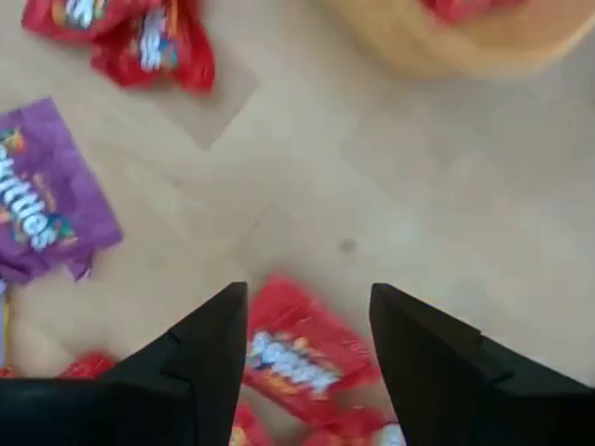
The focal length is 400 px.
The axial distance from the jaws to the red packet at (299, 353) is 3.2 inches.
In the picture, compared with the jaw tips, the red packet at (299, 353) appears lower.
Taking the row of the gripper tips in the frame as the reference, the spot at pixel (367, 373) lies below it.
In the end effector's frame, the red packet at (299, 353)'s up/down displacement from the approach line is 3.3 inches down.
